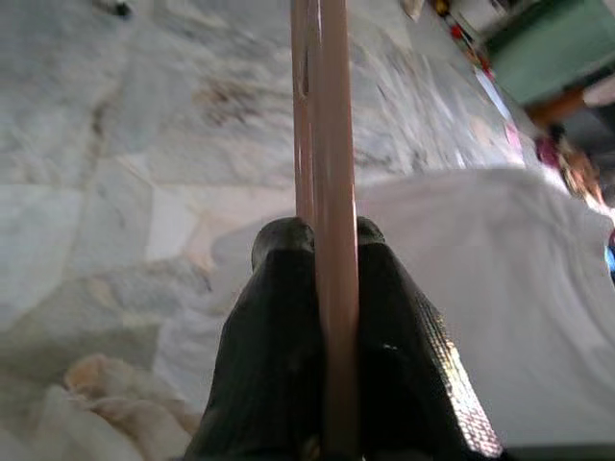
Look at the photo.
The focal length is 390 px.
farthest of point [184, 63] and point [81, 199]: point [184, 63]
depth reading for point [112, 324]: 73.7 centimeters
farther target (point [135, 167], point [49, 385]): point [135, 167]
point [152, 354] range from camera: 75.6 centimeters
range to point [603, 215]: 23.1 centimeters
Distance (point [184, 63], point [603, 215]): 98.9 centimeters
